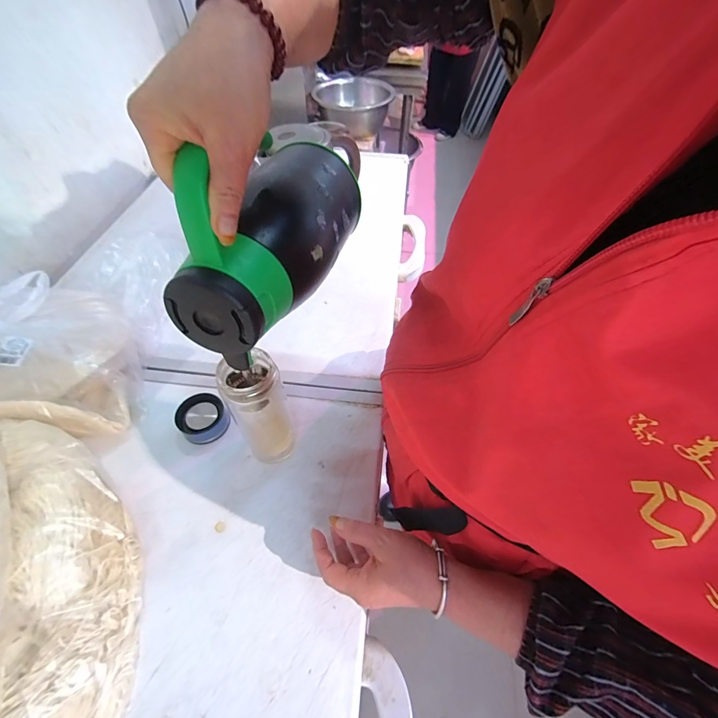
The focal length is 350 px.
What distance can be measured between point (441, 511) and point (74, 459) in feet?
1.294

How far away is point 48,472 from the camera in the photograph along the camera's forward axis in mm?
372

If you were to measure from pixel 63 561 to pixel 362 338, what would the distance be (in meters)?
0.463

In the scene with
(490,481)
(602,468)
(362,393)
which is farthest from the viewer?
(362,393)

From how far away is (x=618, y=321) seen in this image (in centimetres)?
12.4

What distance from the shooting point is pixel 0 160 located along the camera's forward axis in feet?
2.154

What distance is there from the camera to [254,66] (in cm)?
21.5

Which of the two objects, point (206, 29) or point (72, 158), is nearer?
point (206, 29)

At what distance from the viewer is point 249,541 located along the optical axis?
42.3 cm

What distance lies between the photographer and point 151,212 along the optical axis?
84.7 centimetres

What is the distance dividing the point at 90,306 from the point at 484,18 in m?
0.622

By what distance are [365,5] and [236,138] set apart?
0.445 ft

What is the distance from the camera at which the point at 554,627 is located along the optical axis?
10.33 inches

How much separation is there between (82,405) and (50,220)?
55.3 cm

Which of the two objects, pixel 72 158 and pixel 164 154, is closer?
pixel 164 154

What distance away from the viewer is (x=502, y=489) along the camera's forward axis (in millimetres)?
195

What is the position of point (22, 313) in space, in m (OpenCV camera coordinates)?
(-0.463, -0.062, 0.490)

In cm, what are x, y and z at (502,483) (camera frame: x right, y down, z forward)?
(8.0, 7.0, 19.3)

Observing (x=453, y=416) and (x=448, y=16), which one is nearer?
(x=453, y=416)

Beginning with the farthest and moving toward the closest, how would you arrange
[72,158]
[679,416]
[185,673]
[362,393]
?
1. [72,158]
2. [362,393]
3. [185,673]
4. [679,416]

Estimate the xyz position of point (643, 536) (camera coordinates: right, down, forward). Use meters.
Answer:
(0.115, 0.072, 0.138)

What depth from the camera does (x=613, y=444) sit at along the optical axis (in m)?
0.144

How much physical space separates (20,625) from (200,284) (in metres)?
0.353
